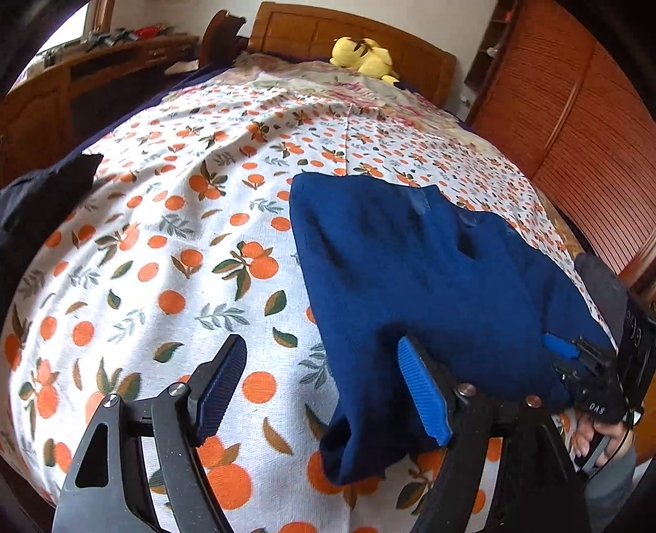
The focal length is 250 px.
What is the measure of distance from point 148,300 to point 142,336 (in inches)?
1.16

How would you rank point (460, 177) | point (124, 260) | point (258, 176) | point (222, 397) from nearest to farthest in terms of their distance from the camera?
point (222, 397) → point (124, 260) → point (258, 176) → point (460, 177)

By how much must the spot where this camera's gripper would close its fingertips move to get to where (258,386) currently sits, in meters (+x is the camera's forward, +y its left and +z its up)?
(0.002, 0.036, -0.029)

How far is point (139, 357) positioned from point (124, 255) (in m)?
0.100

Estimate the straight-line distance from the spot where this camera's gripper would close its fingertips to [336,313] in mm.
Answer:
21

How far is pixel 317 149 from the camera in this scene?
0.375 m

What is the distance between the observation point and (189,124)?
349 mm

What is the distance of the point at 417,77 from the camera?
1.275m

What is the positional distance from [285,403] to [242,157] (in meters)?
0.304

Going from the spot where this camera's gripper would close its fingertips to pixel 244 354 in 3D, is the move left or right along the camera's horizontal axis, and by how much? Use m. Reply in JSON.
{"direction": "left", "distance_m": 0.036}

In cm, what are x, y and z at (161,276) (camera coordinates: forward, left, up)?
(16.4, 12.1, -0.1)

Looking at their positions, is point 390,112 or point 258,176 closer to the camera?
point 258,176

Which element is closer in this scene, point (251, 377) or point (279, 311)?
point (251, 377)

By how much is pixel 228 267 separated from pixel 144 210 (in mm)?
120

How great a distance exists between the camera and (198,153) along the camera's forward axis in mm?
295

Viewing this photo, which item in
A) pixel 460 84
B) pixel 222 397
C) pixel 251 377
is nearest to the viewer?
pixel 222 397

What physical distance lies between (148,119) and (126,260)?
0.396 metres

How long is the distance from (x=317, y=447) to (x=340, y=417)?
0.022m

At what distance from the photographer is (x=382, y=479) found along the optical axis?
0.105m

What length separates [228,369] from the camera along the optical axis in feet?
0.295

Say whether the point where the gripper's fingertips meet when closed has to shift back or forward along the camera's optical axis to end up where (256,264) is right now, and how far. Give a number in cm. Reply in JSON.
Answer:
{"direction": "forward", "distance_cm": 7.0}

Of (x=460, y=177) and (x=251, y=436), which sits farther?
(x=460, y=177)

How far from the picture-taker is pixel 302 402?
0.430 feet

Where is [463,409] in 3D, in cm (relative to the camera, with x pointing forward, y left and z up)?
(6.1, -4.4, -4.1)

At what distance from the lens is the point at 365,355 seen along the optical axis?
0.126 metres

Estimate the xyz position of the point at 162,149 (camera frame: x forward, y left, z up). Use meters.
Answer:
(0.286, 0.238, 0.187)

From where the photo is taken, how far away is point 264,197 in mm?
257
